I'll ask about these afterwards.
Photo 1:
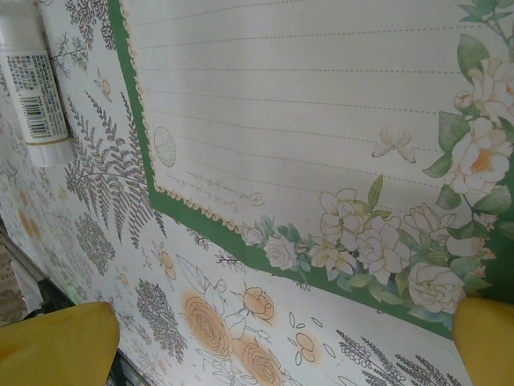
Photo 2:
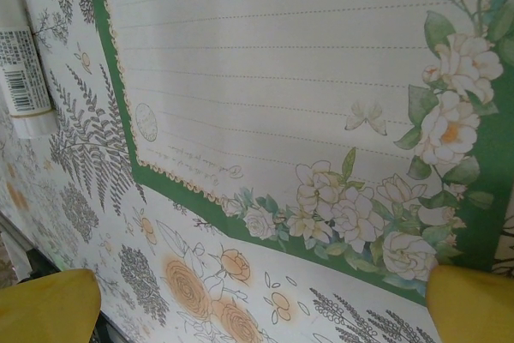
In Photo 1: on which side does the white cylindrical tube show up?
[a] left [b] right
a
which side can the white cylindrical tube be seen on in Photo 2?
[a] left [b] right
a
